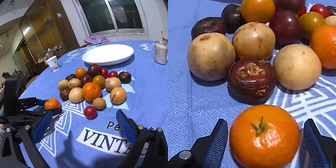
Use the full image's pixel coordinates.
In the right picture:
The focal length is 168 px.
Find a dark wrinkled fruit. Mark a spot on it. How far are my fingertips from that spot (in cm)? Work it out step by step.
Where the fingertips would meet: at (265, 124), depth ~ 13.1 cm
Dark wrinkled fruit: at (252, 79), depth ~ 13.4 cm
Forward = object depth - fingertip depth = 13.4 - 13.1 = 0.3 cm
Right of the fingertips ~ -1.0 cm
Down from the fingertips ~ -3.6 cm
Distance = sqrt(forward**2 + right**2 + down**2) = sqrt(0.3**2 + (-1.0)**2 + (-3.6)**2) = 3.7 cm
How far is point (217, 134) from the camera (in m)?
0.10
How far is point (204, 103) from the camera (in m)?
0.14
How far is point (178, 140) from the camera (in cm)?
11.3
